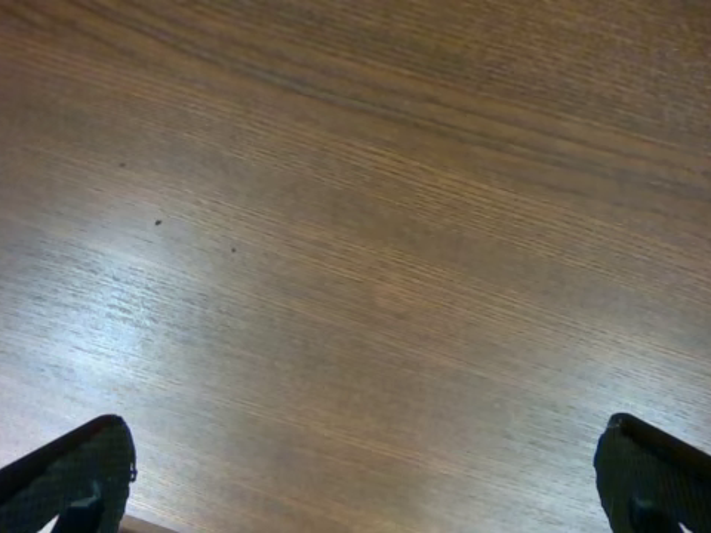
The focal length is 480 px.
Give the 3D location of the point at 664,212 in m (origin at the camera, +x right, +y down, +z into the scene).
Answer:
(0.136, -0.024, 0.206)

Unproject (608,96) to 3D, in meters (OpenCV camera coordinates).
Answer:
(0.105, -0.070, 0.195)

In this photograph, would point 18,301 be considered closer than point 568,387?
No

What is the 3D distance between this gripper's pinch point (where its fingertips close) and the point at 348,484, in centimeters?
21.8

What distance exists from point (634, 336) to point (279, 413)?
194 mm

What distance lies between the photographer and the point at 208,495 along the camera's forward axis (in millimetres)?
313

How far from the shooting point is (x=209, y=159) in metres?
0.235

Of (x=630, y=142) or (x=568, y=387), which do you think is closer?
(x=630, y=142)

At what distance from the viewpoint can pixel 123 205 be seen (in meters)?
0.252

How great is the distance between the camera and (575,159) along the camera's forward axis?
0.673 ft

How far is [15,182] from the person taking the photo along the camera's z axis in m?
0.258

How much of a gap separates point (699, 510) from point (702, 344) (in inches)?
7.75

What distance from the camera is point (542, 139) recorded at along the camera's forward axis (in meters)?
0.205

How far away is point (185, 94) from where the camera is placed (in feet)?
0.740

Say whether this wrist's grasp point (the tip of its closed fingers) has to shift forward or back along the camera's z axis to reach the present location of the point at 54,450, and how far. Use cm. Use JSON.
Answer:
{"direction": "back", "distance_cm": 1.8}

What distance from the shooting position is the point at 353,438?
0.910 ft

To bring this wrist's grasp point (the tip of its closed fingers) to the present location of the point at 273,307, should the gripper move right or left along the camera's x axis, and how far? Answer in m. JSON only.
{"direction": "left", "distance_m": 0.046}

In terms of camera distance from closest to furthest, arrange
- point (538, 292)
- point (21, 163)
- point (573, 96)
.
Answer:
point (573, 96) → point (538, 292) → point (21, 163)

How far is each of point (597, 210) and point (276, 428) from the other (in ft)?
0.688

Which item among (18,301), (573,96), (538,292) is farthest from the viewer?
(18,301)

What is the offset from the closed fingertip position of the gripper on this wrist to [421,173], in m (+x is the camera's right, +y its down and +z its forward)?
(0.028, -0.076, 0.124)

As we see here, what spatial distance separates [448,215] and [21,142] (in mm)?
219

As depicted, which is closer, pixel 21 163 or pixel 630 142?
pixel 630 142

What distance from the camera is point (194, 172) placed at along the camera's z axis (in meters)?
0.238

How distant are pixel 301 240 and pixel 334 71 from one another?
80 millimetres

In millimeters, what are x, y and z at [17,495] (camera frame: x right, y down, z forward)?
(-46, 31, 66)

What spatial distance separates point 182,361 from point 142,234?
7.6cm
